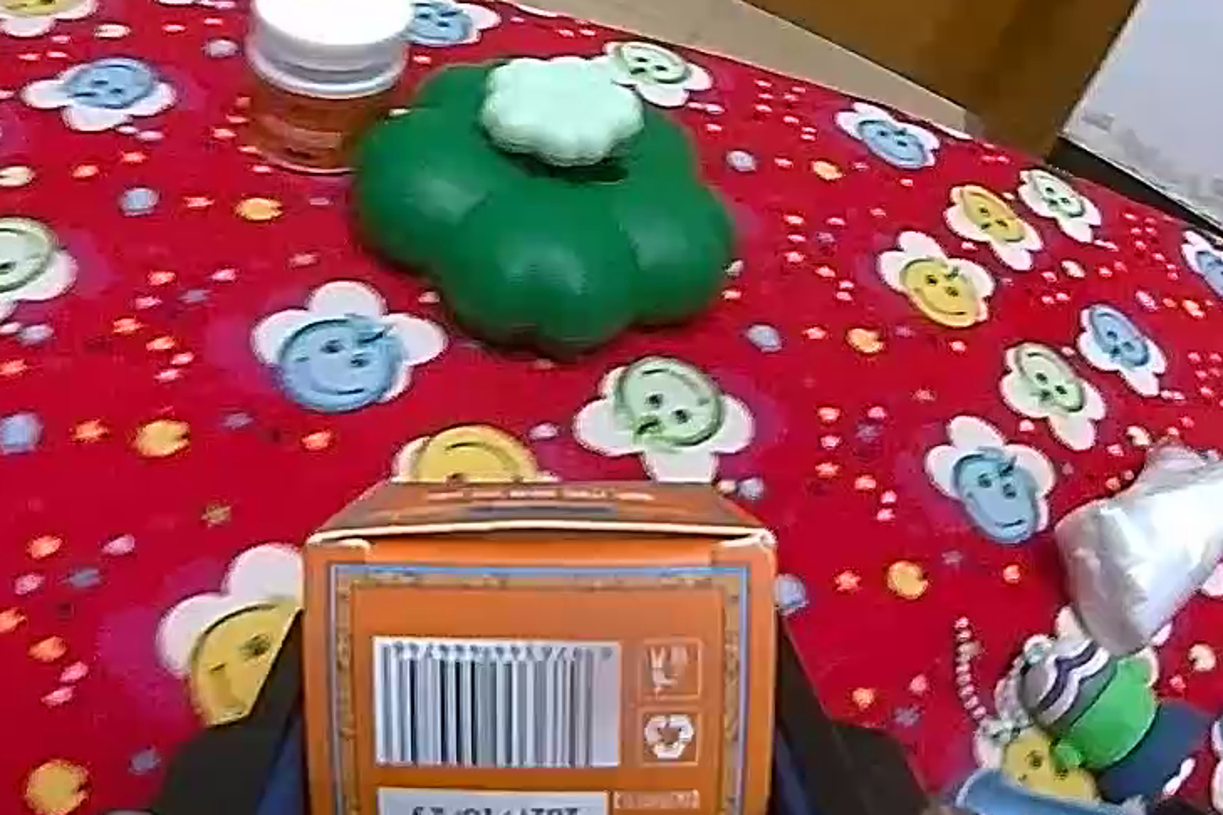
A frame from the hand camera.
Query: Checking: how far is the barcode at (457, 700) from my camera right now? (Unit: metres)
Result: 0.089
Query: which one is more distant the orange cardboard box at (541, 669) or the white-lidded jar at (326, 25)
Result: white-lidded jar
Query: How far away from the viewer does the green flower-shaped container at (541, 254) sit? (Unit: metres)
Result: 0.227
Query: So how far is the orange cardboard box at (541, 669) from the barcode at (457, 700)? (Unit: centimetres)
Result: 0.8
